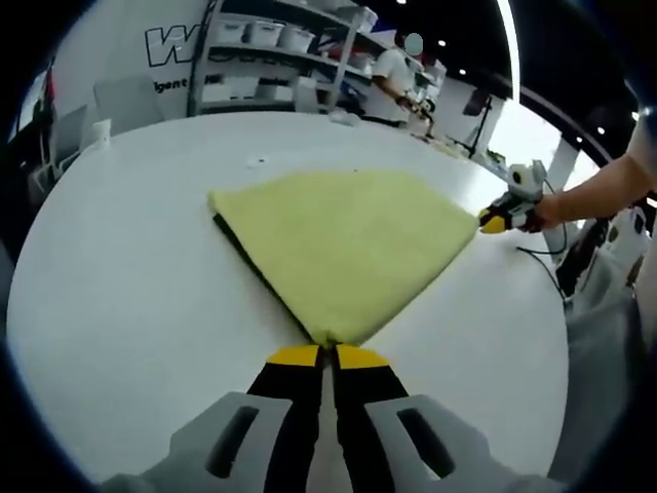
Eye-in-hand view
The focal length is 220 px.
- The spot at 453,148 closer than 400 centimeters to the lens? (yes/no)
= Yes.
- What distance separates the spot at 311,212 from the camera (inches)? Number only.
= 8.8
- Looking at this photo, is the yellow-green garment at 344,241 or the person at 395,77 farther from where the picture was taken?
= person
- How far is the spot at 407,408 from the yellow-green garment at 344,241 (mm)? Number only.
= 158
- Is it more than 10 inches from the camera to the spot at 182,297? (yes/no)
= No.
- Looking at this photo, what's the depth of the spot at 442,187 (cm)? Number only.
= 48.0
